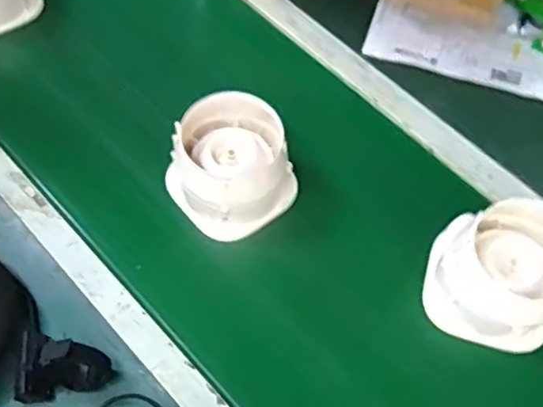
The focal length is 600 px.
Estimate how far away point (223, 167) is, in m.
0.659
